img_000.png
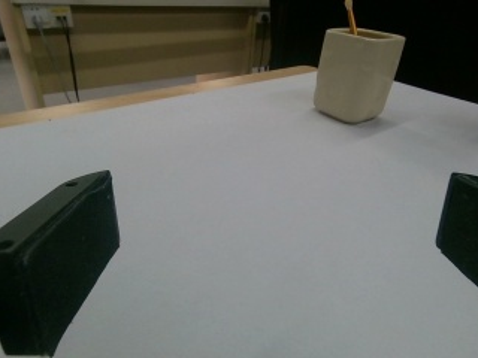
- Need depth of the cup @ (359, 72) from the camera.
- I'd estimate 39.4 centimetres.
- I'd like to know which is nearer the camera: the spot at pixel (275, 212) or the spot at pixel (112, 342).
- The spot at pixel (112, 342) is nearer the lens.
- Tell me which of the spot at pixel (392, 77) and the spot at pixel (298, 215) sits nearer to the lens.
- The spot at pixel (298, 215) is in front.
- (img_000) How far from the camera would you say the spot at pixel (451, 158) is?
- Depth: 37.0 centimetres.
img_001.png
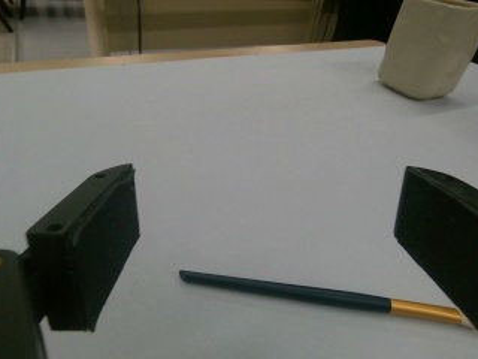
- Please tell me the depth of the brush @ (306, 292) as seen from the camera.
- About 16.9 centimetres.
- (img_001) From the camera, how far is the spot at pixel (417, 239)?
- I'd estimate 9.3 centimetres.
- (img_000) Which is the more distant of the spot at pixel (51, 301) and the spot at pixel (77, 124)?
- The spot at pixel (77, 124) lies farther out.
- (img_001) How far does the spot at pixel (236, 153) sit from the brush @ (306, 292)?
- Just about 14.1 centimetres.
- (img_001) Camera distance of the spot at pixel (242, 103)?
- Somewhere near 35.5 centimetres.
